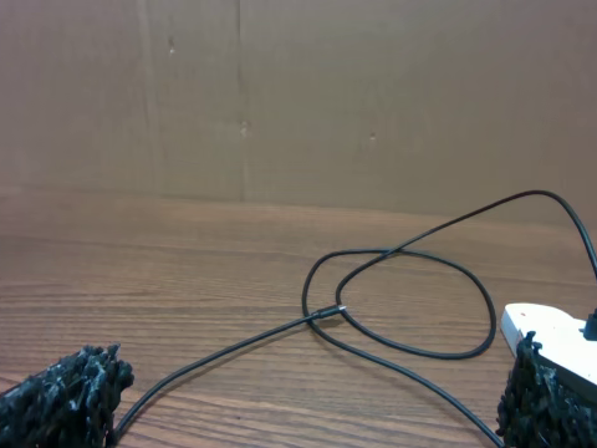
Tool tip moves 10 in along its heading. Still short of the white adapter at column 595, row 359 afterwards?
No
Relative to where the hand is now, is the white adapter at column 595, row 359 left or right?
Right
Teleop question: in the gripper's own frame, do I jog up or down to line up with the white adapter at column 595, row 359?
Down
